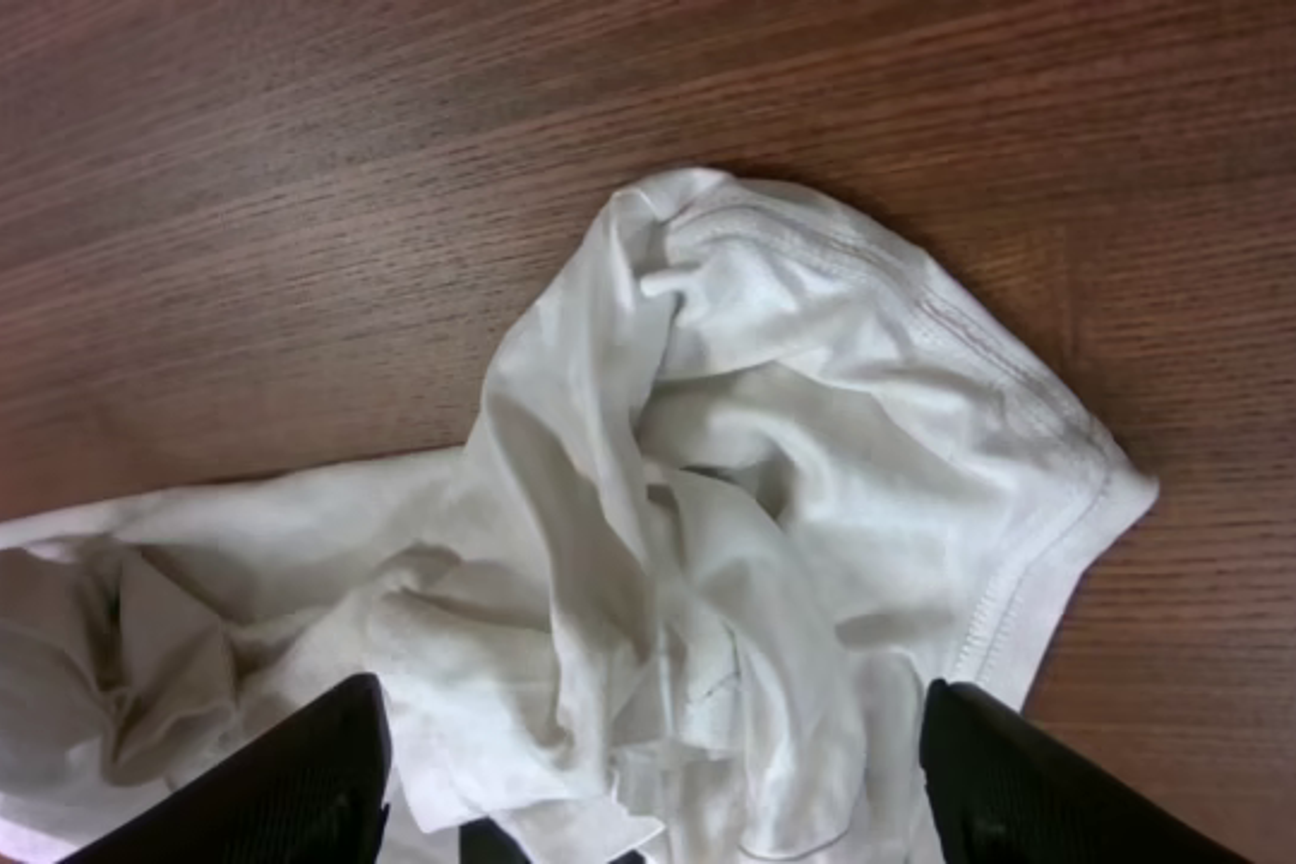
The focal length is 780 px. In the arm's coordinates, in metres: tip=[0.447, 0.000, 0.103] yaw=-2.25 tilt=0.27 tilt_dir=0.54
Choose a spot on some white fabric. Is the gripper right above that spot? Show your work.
White fabric: at (783, 495)
Where the gripper would land: (780, 445)
Gap right in the image ~ 0.001 m
Gap up in the image ~ -0.014 m
Image right, in the arm's axes = (cos(yaw), sin(yaw)) = (cos(-2.25), sin(-2.25)) = (-0.628, -0.778)
Image up, in the arm's axes = (-sin(yaw), cos(yaw)) = (0.778, -0.628)
Move = gap right * image right + gap up * image up = 0.001 * (-0.628, -0.778) + (-0.014) * (0.778, -0.628) = (-0.012, 0.008) m
New position = tip + move = (0.447, 0.000) + (-0.012, 0.008) = (0.435, 0.008) m
Length of the move = sqrt((-0.012)**2 + 0.008**2) = 0.014 m
Lined up (within 0.02 m)? 0.014 < 0.02, so yes
